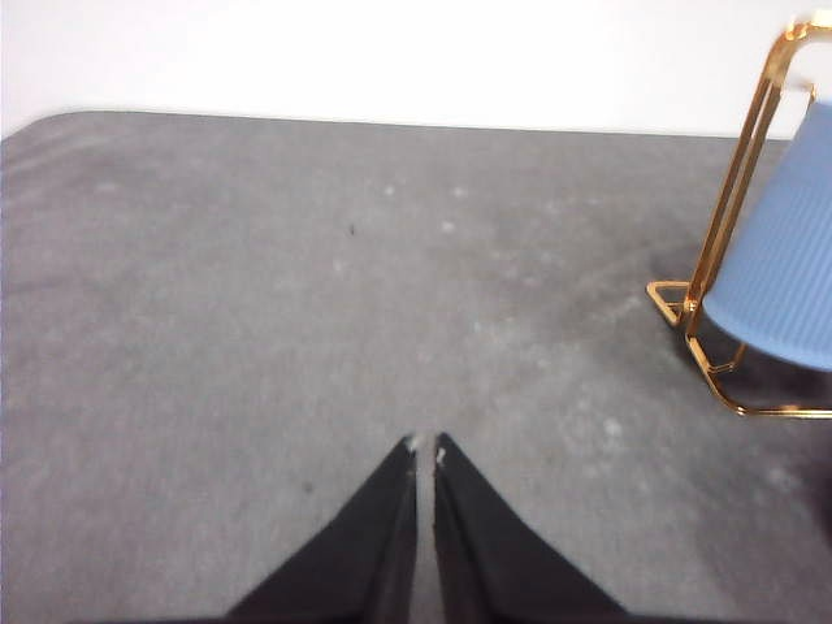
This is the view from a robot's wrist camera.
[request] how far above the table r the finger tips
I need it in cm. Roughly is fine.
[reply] The drop is 12 cm.
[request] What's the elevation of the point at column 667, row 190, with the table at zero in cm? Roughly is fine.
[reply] It's 0 cm up.
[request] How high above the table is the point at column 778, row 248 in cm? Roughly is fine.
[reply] Its height is 9 cm.
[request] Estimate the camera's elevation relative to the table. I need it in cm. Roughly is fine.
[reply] It's 21 cm up.
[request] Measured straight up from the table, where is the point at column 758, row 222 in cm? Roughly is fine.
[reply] It's 10 cm up.
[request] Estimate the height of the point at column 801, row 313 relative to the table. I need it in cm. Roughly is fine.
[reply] It's 7 cm up.
